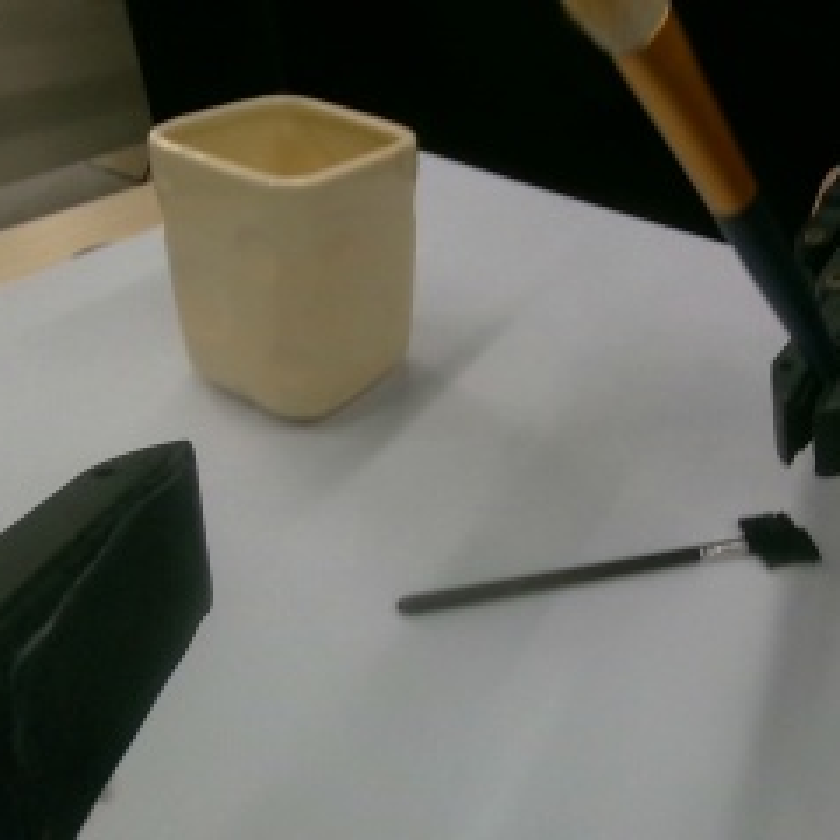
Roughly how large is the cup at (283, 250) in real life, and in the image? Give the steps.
Real size ≈ 13.8 cm
Endpoints: (283, 96), (283, 414)
Apparent size = 414 - 96 = 318 px
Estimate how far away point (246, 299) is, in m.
0.289
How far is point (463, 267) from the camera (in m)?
0.456
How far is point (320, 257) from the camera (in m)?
0.279
